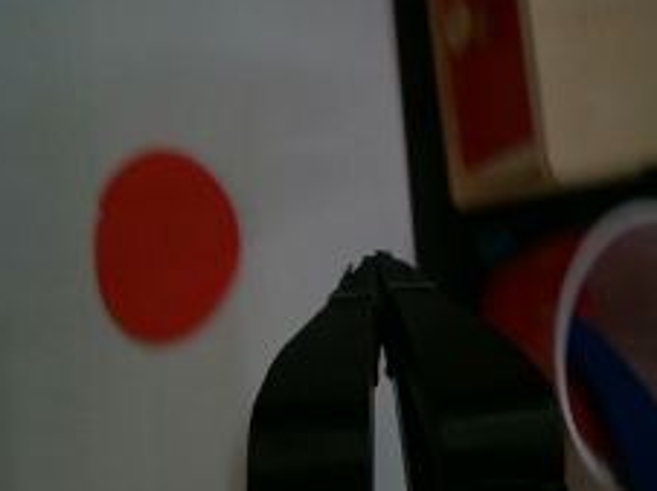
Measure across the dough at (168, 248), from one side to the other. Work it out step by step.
Real size ≈ 7.8 cm
Edges: (97, 248), (239, 248)
Size in pixels = 239 - 97 = 142 px
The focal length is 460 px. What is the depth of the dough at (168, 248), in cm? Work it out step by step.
Depth = focal length * real size / size in pixels = 460 * 7.8 / 142 = 25.3 cm
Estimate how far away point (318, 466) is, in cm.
7.0
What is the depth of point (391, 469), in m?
0.287
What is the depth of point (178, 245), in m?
0.262
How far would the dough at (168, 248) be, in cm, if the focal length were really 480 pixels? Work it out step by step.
Depth = focal length * real size / size in pixels = 480 * 7.8 / 142 = 26.4 cm
